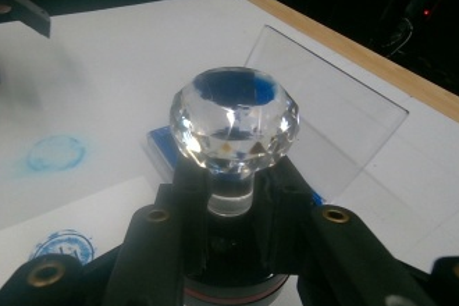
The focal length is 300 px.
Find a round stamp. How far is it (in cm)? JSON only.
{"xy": [68, 242], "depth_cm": 20.9}
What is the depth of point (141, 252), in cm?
6.0
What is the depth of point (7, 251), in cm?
20.1
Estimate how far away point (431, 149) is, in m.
0.300
